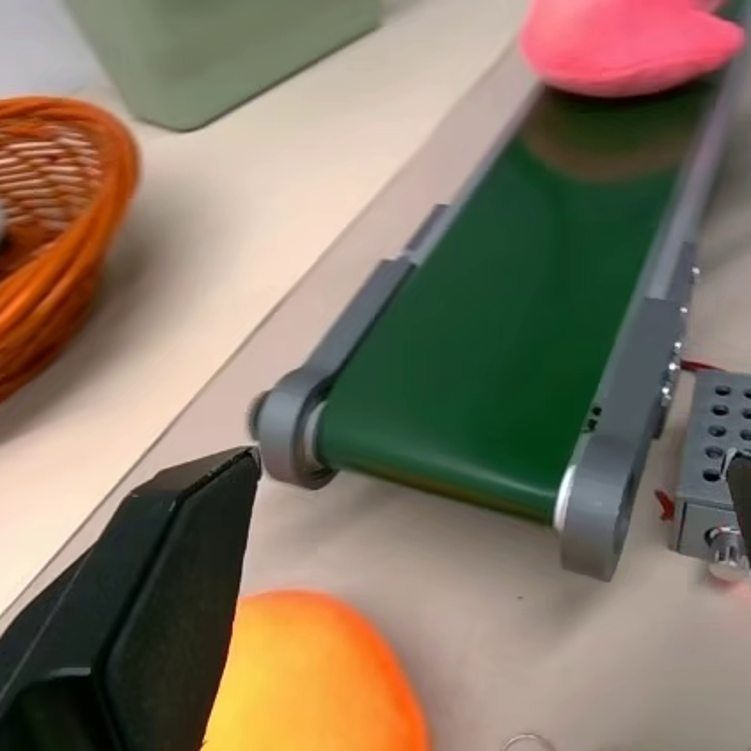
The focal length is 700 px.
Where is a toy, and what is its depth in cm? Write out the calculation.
Position in the image: (629, 41)
Edge pixels: (519, 48), (741, 48)
Apparent size = 741 - 519 = 222 px
True size ≈ 9.7 cm
Distance = focal length × true size / apparent size = 700 × 9.7 / 222 = 30.6 cm
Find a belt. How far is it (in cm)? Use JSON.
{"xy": [519, 339], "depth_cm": 22.5}
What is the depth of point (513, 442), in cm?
19.8
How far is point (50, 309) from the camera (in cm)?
30.6
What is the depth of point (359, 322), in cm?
24.0
